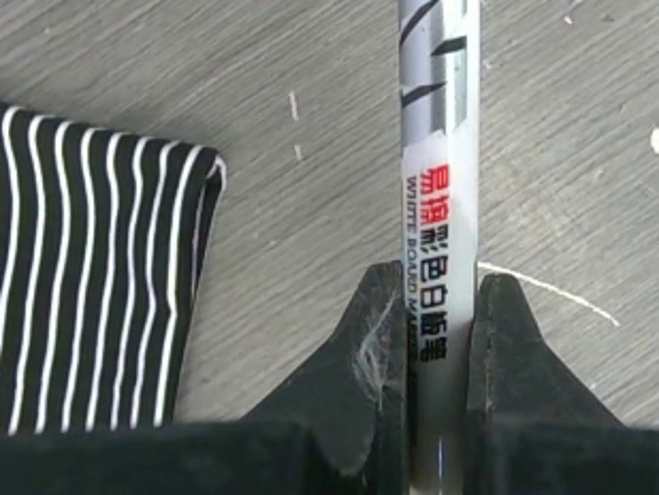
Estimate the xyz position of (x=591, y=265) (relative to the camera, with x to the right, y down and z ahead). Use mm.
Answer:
(100, 7, 312)

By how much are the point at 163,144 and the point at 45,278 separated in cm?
6.8

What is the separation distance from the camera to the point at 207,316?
1.079 feet

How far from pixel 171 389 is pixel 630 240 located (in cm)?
18.0

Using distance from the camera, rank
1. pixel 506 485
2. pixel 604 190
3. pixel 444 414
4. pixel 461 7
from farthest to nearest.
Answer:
1. pixel 604 190
2. pixel 444 414
3. pixel 461 7
4. pixel 506 485

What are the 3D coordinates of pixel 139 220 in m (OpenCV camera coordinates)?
(-0.067, -0.010, 0.312)

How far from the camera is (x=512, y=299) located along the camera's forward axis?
4.82 inches

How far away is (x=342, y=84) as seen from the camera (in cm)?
31.0

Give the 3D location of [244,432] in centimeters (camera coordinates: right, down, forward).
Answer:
(-0.4, 0.8, 3.9)

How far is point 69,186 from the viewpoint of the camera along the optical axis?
1.024 ft

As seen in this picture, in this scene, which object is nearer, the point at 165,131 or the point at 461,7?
the point at 461,7

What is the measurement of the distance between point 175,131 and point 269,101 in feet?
0.120

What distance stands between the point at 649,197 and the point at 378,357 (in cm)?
23.6

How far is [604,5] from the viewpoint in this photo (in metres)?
0.295

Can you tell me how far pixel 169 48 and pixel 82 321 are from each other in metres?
0.105

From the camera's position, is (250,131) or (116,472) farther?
(250,131)

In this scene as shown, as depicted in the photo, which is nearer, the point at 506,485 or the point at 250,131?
the point at 506,485

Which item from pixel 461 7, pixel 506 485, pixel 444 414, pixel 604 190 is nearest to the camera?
pixel 506 485

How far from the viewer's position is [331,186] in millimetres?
316

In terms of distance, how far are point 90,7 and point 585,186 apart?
0.195 m

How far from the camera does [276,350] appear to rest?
32.9 cm

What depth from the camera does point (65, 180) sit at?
0.312m

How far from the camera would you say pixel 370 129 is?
0.311 metres
